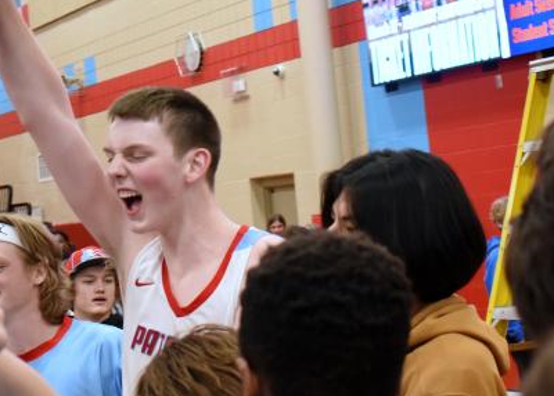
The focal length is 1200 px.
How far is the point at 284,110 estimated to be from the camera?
1177 cm

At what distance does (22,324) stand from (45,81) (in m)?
0.80

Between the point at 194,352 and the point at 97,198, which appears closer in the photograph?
the point at 194,352

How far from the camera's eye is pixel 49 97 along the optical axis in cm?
344

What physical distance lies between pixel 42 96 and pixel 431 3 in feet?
22.5

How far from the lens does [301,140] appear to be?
11.5 m

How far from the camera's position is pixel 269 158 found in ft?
39.2

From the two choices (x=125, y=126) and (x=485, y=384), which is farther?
(x=125, y=126)

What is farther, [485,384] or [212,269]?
[212,269]

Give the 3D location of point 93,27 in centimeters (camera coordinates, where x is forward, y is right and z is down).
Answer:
(1506, -232, -217)

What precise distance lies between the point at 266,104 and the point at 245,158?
25.2 inches

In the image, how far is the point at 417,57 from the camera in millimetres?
10090

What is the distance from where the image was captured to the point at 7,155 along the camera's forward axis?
57.5 feet

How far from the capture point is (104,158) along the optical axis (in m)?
14.3

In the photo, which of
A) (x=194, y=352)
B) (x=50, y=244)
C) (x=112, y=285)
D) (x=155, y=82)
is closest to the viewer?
(x=194, y=352)

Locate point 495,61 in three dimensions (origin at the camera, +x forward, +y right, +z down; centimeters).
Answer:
(950, 167, -106)

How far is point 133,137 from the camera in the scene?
11.1ft

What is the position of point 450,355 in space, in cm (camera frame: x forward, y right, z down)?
(231, 32, 29)

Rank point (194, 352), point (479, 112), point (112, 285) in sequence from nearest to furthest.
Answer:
point (194, 352), point (112, 285), point (479, 112)

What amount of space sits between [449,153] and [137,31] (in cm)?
540

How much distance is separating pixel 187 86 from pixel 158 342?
397 inches

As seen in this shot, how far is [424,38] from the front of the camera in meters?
10.0

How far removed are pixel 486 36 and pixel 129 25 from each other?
6018mm
